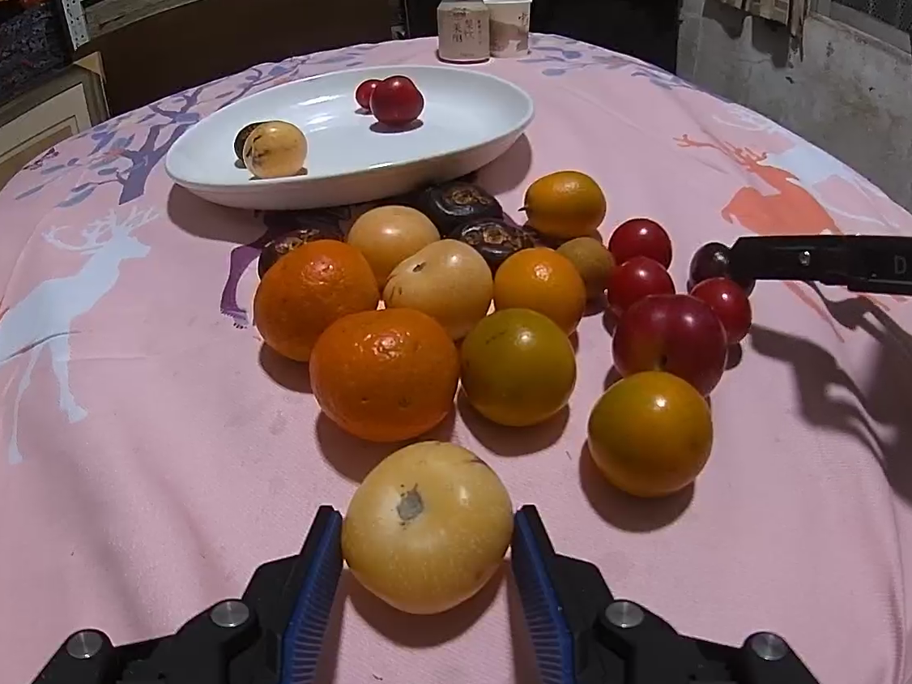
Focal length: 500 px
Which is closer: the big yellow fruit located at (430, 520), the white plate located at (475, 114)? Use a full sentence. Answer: Between the white plate located at (475, 114) and the big yellow fruit located at (430, 520), the nearer to the camera turns out to be the big yellow fruit.
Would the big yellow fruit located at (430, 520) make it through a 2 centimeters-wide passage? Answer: No
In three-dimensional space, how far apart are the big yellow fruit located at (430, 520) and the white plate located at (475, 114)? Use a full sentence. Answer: The distance from the big yellow fruit located at (430, 520) to the white plate located at (475, 114) is 34.2 centimeters.
